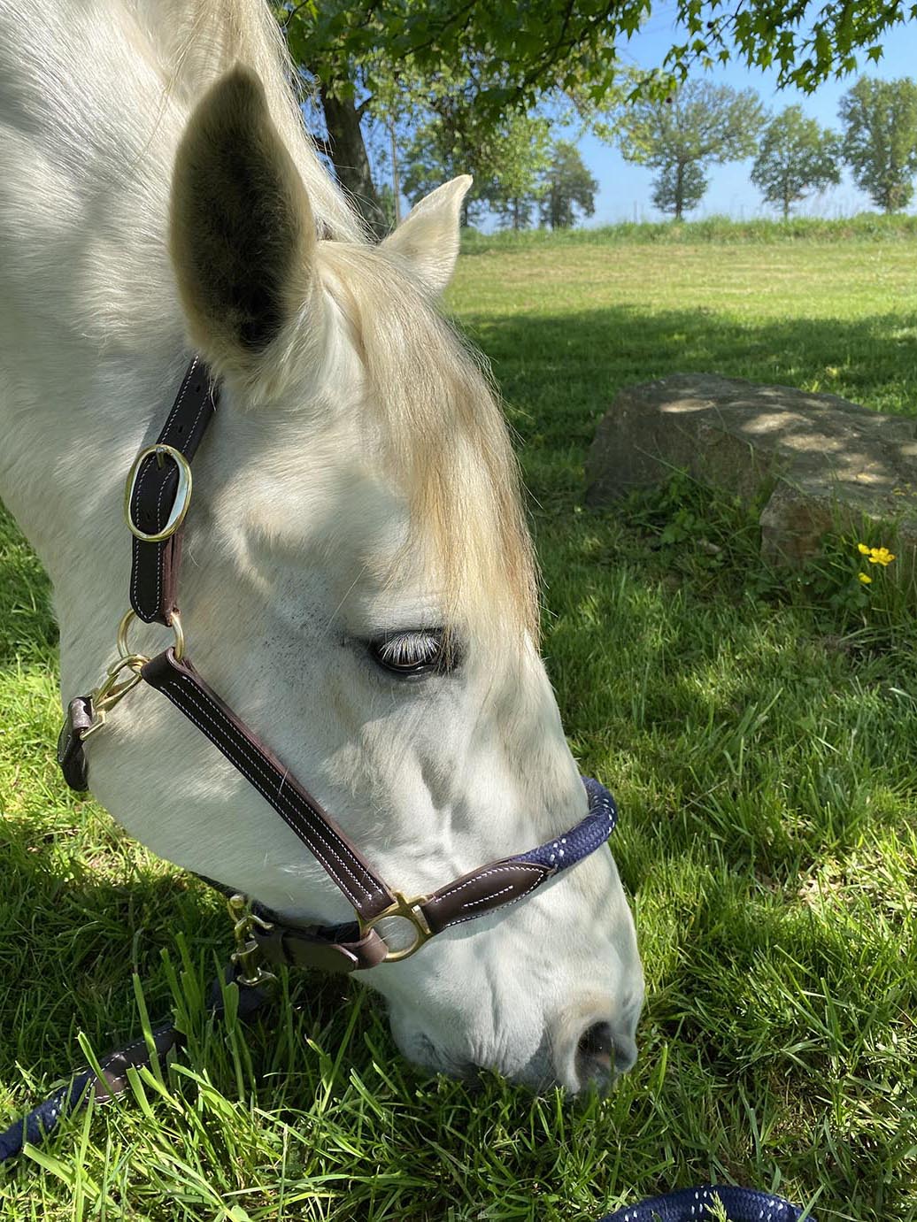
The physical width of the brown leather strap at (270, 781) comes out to 20mm.
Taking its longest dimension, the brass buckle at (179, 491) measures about 49mm.
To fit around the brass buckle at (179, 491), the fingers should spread 33mm.
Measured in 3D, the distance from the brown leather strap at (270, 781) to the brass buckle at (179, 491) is 164mm.
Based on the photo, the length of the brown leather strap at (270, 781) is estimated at 185mm.
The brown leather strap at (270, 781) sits 520mm from the camera.
